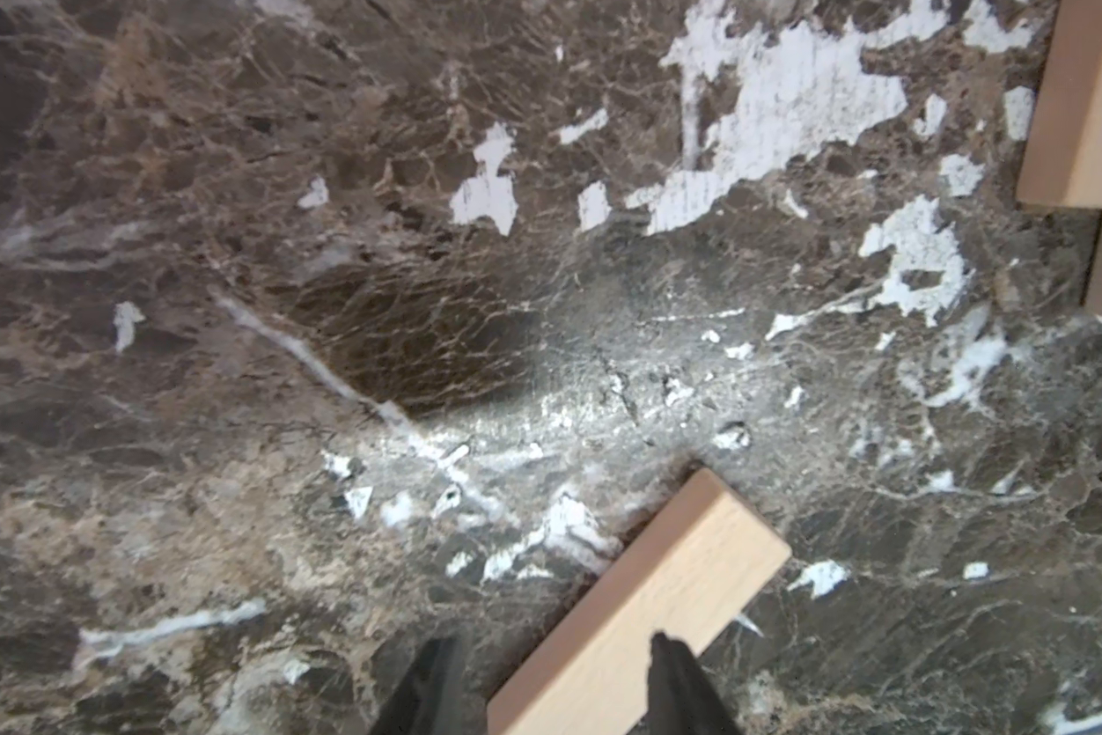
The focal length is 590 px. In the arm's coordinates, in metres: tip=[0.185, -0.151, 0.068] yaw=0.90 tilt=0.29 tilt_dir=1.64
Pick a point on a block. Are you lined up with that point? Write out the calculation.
Block: at (707, 553)
Going straight down, the gripper lands at: (509, 486)
Gap right in the picture ≈ 0.048 m
Gap up in the picture ≈ -0.015 m
Picture right, in the arm's axes = (cos(yaw), sin(yaw)) = (cos(0.90), sin(0.90)) = (0.622, 0.783)
Picture up, in the arm's axes = (-sin(yaw), cos(yaw)) = (-0.783, 0.622)
Move = gap right · picture right + gap up · picture up = 0.048 · (0.622, 0.783) + (-0.015) · (-0.783, 0.622) = (0.042, 0.028) m
Goal = tip + move = (0.185, -0.151) + (0.042, 0.028) = (0.227, -0.123) m
Length of the move = √(0.042² + 0.028²) = 0.050 m
Lined up (within 0.02 m)? 0.050 ≥ 0.02, so no
